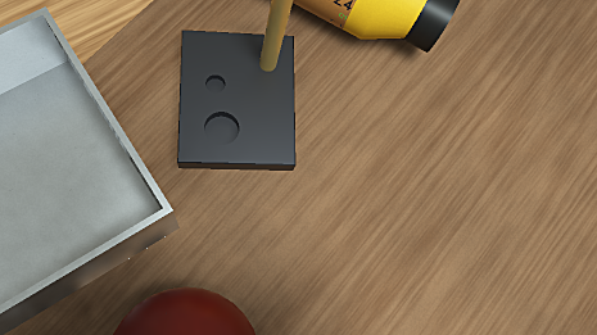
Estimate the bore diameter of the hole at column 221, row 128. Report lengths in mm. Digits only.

16

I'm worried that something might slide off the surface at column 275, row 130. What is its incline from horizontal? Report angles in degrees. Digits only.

0

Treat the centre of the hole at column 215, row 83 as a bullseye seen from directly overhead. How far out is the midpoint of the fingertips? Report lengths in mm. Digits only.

112

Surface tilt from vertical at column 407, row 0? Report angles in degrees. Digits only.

47

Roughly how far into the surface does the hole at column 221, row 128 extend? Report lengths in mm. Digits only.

6

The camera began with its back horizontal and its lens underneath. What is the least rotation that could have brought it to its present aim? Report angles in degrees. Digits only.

17

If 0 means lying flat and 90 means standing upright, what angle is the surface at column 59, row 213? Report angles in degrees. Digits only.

0

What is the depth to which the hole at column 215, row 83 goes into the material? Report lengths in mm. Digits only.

4

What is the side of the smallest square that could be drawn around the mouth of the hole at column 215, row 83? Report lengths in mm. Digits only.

9

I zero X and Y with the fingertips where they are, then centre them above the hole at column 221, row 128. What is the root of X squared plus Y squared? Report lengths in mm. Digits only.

90

